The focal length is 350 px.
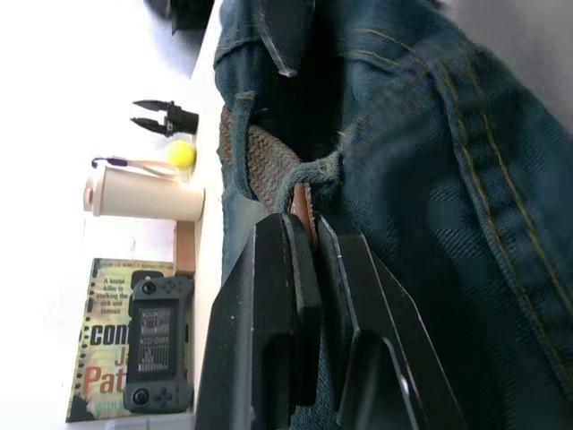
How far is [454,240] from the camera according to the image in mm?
90

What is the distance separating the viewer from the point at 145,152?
2.595 feet

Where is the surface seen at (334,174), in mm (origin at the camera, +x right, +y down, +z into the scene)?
(14, -12, 103)

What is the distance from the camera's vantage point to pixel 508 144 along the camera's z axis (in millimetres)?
92

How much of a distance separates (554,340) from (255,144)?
11.7cm

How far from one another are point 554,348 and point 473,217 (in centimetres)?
3.3

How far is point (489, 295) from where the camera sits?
82 millimetres

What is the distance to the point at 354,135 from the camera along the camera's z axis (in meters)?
0.10

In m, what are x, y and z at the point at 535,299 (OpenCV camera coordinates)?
(0.056, 0.019, 0.078)

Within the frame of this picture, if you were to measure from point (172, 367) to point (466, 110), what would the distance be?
1.831 ft

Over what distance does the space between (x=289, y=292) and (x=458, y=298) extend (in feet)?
0.16

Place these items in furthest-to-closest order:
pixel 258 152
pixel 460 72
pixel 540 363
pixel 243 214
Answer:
pixel 243 214, pixel 258 152, pixel 460 72, pixel 540 363

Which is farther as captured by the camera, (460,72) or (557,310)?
(460,72)

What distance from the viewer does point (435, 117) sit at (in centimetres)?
9.7

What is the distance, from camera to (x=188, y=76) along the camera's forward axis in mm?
944

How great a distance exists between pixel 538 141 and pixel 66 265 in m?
0.71

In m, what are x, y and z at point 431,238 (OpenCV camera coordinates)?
(0.038, 0.006, 0.092)

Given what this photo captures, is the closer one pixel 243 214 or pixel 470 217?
pixel 470 217

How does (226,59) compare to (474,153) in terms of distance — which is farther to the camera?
(226,59)

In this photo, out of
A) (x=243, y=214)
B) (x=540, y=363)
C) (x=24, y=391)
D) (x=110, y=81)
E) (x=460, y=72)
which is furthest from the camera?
(x=110, y=81)

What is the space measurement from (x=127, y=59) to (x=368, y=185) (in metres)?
0.99

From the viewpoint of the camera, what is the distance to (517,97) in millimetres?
99

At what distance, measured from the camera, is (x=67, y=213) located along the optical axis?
2.190ft
